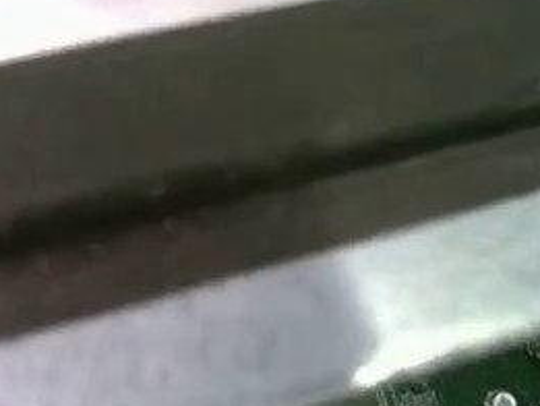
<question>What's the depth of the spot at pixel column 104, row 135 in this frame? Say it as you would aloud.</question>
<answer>Four centimetres.</answer>
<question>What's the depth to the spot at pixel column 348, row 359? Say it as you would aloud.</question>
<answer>Four centimetres.</answer>
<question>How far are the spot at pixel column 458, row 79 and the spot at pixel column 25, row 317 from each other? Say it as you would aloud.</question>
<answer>Two centimetres.</answer>
